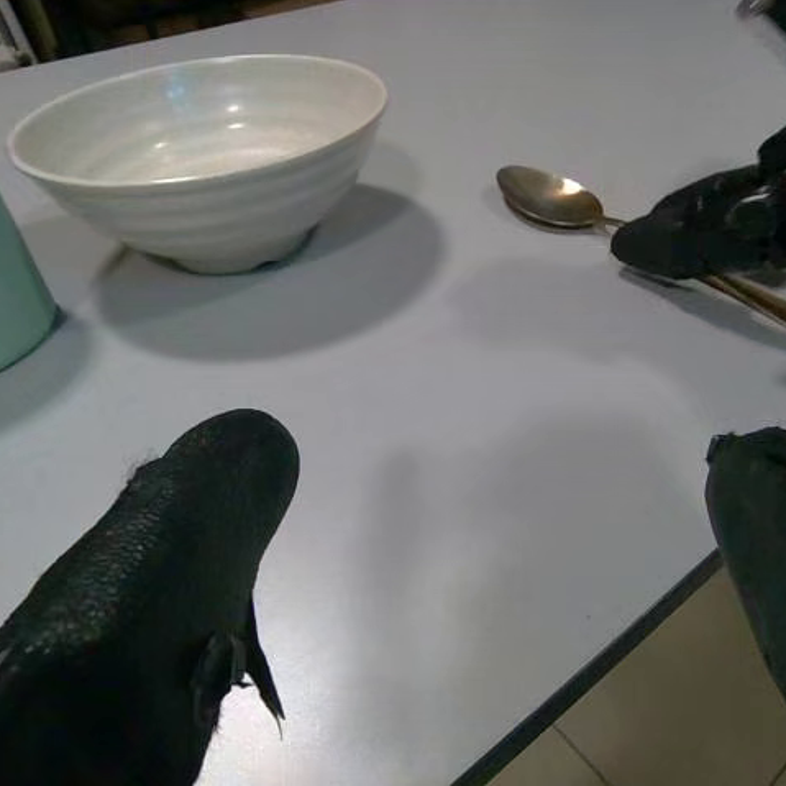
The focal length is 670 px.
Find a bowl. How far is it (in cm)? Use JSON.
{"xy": [207, 161], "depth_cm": 34.7}
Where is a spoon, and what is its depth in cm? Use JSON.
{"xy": [545, 199], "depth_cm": 33.4}
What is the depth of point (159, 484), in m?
0.073
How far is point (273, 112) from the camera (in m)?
0.344
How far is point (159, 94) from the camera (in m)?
0.337
